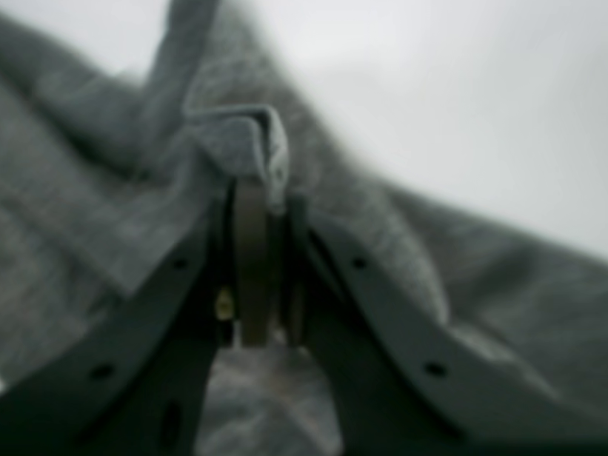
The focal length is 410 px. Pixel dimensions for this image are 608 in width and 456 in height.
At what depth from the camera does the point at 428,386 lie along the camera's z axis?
0.181 ft

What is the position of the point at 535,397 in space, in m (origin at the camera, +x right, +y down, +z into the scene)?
(0.030, 0.022, 0.055)

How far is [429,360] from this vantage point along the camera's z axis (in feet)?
0.197

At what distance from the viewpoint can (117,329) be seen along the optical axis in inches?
2.47

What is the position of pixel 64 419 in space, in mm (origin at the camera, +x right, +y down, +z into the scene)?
(-28, 23, 46)

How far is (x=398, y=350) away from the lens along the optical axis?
62 mm

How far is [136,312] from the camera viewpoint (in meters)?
0.067

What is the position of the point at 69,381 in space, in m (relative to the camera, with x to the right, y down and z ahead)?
(-0.031, 0.021, 0.052)

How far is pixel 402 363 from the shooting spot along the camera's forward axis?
0.193 ft

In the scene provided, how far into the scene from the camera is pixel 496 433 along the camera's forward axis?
0.049 metres

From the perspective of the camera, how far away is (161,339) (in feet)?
0.202

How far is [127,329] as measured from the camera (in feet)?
0.208
